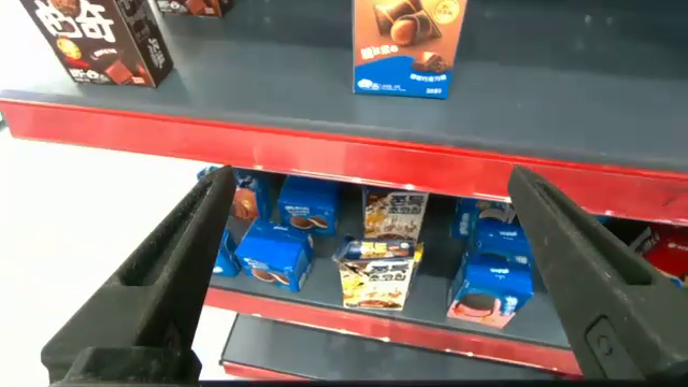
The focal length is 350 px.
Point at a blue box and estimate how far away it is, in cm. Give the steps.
Pixel: (409, 48)
Endpoints: (353, 49), (456, 49)
Span in pixels = 456 - 353 = 103 px
Actual span ~ 8.5 cm
Depth = focal length * actual span / span in pixels = 350 * 8.5 / 103 = 28.9 cm
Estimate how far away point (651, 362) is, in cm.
6.5
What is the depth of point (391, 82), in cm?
31.5
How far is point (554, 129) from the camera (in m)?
0.30
